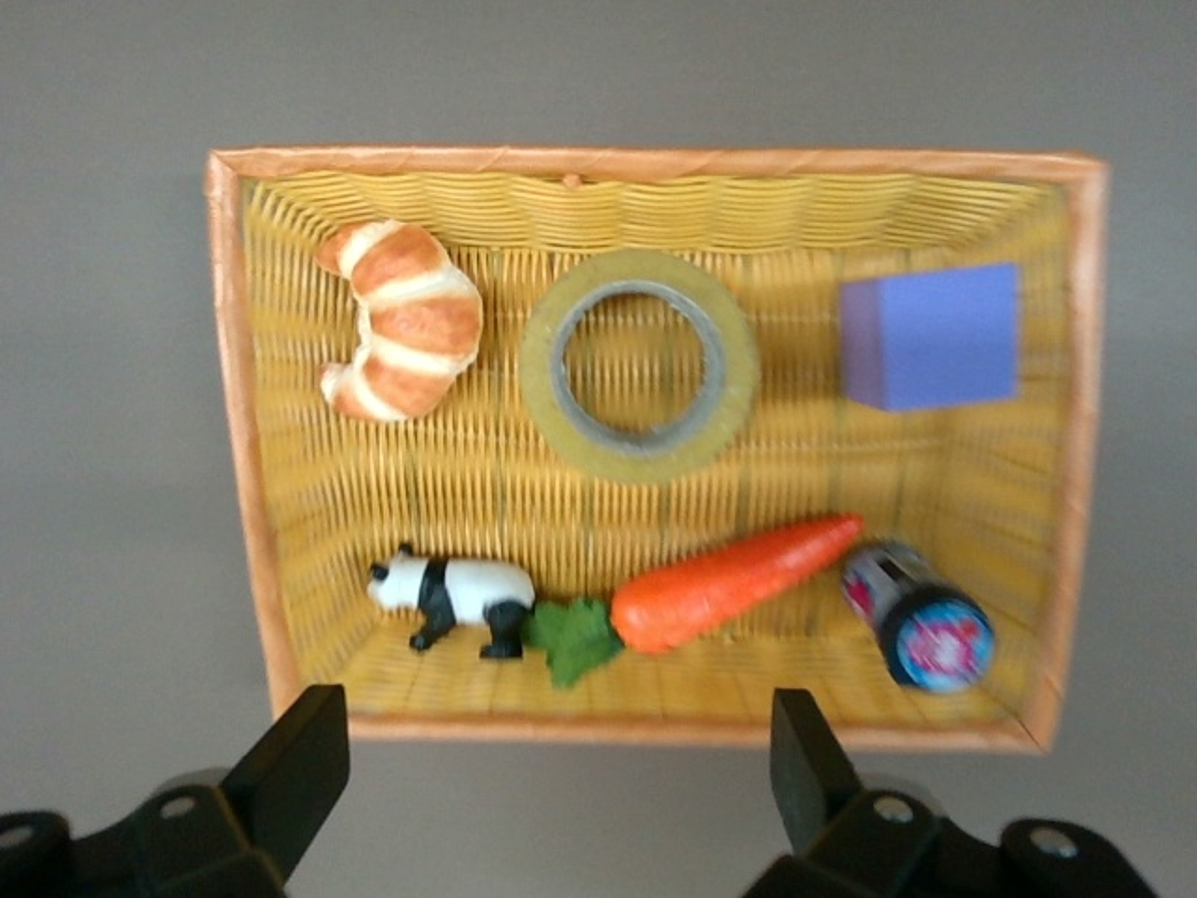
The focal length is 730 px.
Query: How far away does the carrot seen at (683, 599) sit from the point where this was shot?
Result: about 0.378 metres
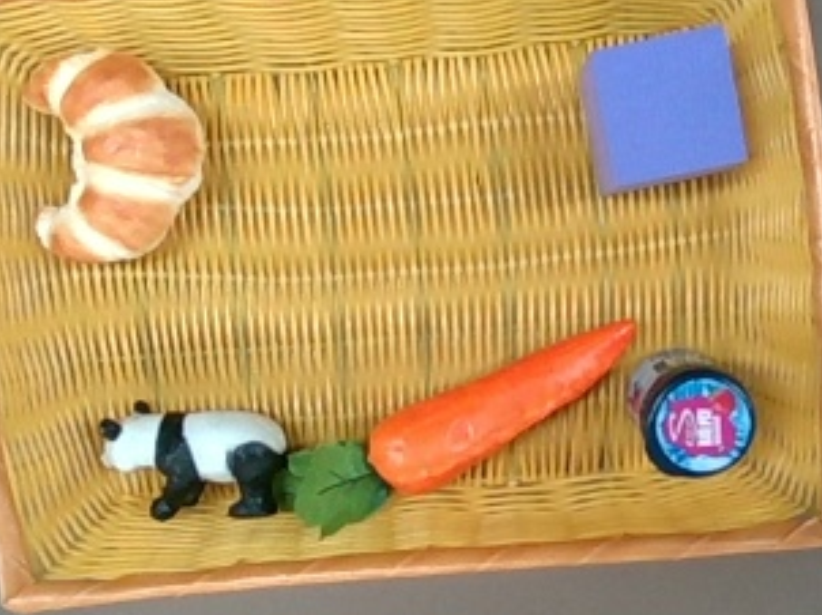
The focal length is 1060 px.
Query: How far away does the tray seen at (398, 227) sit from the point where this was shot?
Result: about 0.526 metres
